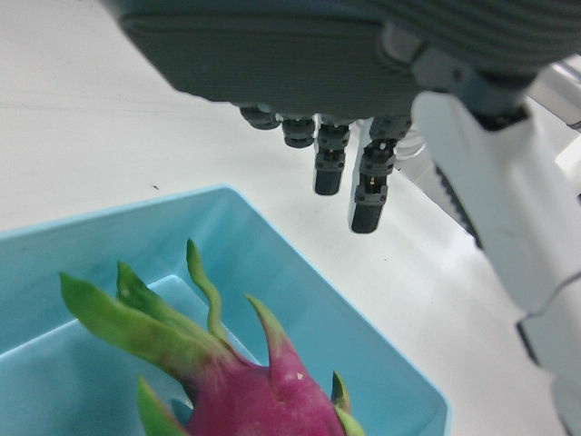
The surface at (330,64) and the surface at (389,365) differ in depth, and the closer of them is the surface at (330,64).
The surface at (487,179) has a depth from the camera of 10 centimetres.
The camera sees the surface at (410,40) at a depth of 9 centimetres.
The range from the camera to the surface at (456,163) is 10 centimetres.
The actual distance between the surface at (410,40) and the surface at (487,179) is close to 4 centimetres.
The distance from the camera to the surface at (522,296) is 10 centimetres.
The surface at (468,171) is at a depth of 10 centimetres.
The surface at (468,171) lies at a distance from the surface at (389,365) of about 28 centimetres.
